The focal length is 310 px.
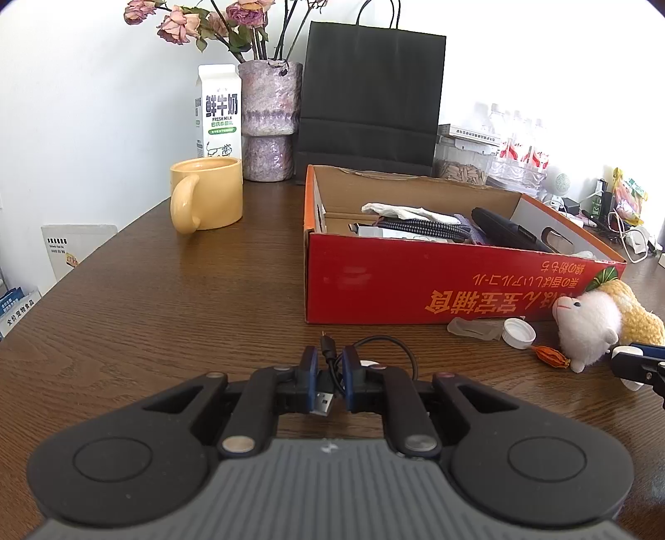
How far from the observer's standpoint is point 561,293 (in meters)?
0.221

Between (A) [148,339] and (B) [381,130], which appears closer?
(A) [148,339]

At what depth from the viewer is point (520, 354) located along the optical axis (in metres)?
0.202

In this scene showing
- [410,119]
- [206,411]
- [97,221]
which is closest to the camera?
[206,411]

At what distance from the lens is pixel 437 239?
0.244m

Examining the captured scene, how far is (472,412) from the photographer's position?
0.220 ft

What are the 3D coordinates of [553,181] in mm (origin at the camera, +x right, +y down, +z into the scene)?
(536, -230, 577)

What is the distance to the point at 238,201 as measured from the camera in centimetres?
38.1

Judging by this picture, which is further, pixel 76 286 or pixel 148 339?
pixel 76 286

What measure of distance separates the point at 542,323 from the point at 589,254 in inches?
3.74

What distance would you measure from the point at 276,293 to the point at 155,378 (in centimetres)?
12.1

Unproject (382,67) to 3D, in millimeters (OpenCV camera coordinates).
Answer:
(94, -378, 460)

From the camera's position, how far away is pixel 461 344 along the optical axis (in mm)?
213

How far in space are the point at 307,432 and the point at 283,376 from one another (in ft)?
0.230

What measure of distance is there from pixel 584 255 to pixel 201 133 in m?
0.581

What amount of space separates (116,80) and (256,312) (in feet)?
2.607

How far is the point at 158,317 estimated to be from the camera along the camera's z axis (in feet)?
0.702

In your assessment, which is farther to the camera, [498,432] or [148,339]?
[148,339]

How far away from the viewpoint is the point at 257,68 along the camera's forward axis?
0.449 metres

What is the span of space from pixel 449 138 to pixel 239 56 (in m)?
0.416

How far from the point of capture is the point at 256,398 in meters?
0.077

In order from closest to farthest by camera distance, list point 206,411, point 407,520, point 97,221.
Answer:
1. point 407,520
2. point 206,411
3. point 97,221

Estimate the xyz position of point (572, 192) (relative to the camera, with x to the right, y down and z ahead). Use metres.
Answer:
(0.664, -0.233, 0.636)
